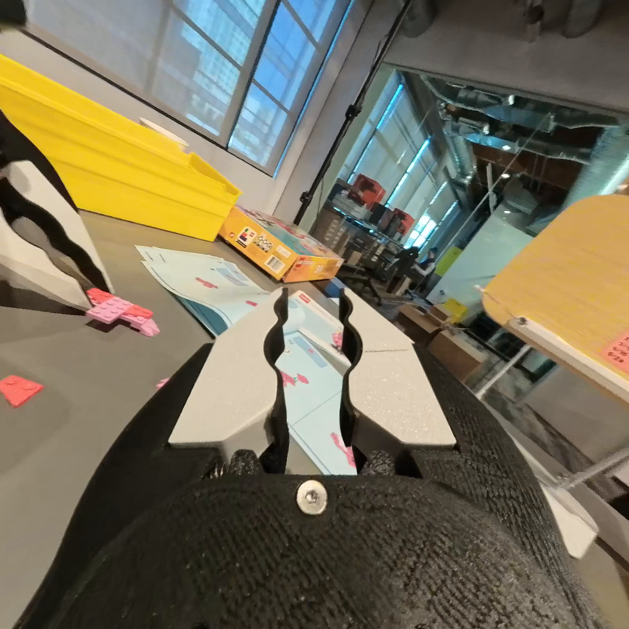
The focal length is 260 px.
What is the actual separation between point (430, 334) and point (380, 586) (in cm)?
316.0

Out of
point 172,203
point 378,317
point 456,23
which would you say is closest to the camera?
point 378,317

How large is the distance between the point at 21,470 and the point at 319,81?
4021mm

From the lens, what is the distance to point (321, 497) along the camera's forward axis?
0.169ft

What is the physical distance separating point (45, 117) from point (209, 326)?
10.41 inches

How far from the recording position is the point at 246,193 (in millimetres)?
3306

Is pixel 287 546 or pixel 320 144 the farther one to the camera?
pixel 320 144

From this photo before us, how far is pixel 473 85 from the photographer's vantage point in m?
2.535

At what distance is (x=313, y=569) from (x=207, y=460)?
31 mm

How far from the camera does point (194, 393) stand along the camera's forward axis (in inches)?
2.99

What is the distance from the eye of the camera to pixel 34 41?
1701 millimetres

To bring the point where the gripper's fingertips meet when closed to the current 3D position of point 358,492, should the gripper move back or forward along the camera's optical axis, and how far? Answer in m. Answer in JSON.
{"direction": "back", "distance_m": 0.102}

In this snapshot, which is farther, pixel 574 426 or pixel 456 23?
pixel 574 426

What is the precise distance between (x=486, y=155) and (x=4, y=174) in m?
6.255

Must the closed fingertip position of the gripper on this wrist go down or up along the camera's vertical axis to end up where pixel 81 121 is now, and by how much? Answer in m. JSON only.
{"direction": "up", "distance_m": 0.189}

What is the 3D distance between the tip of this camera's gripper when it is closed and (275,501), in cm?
11.5

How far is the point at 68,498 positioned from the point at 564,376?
449.3cm

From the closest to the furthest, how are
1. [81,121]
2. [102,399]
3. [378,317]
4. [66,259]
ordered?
[378,317] → [102,399] → [66,259] → [81,121]

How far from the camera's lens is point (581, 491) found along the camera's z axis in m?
0.419

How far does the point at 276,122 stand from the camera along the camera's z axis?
3099mm

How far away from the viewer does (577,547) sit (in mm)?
281

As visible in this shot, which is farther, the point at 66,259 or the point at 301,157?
the point at 301,157

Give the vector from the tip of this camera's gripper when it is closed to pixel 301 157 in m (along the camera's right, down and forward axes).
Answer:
(-0.164, -2.038, 3.293)

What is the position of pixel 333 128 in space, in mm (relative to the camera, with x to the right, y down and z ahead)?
(223, -2240, 3174)

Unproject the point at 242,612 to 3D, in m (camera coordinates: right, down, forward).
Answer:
(-0.010, 0.043, 0.038)

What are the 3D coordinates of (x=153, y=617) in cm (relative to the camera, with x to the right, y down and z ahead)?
(-2.3, 4.3, 3.8)

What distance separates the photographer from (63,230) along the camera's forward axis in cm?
19.3
